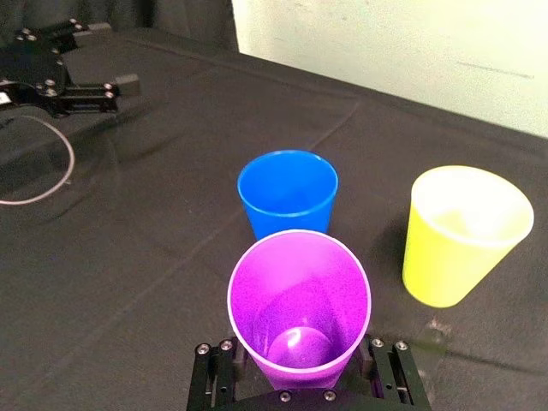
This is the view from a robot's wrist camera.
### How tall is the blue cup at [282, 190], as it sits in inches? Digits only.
3

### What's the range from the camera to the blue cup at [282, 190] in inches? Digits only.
10

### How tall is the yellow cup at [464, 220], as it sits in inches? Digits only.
3

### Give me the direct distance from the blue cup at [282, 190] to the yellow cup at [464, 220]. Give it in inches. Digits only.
5

